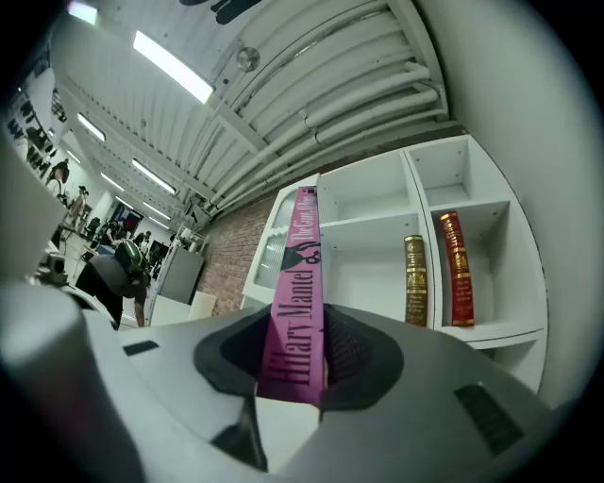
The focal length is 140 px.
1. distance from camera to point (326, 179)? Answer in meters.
0.709 meters or so.
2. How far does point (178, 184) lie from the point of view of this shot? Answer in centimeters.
That's 270.2 centimeters.
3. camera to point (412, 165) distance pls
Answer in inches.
Looks like 15.5 inches.
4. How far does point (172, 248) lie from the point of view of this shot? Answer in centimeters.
193.4 centimeters or so.
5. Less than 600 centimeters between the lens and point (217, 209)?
yes
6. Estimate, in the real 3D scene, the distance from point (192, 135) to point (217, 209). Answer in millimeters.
My estimate is 1497 millimeters.
